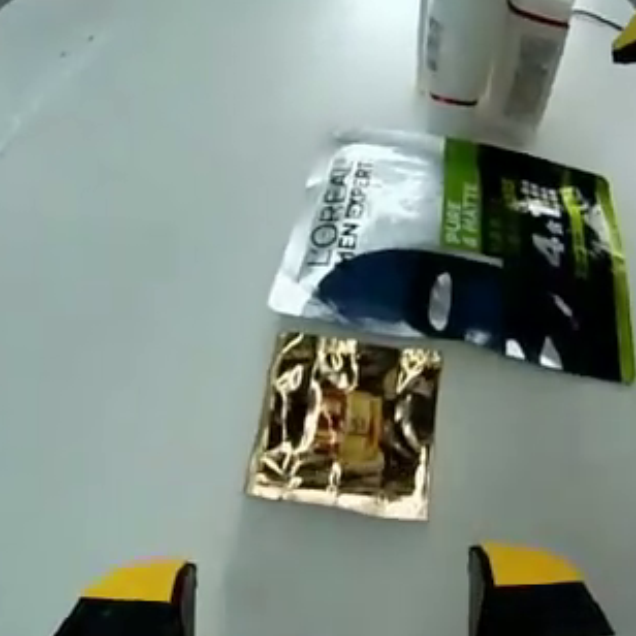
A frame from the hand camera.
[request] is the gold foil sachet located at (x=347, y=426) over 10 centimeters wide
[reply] no
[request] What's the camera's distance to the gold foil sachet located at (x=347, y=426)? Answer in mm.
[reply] 155 millimeters
